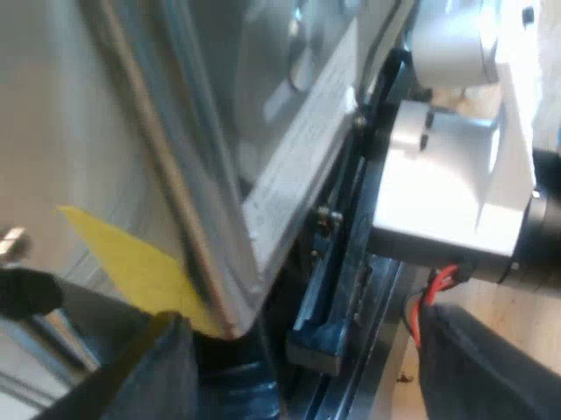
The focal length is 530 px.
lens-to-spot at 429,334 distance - 11.0 cm
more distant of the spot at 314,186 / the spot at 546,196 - the spot at 546,196
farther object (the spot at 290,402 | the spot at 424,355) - the spot at 290,402
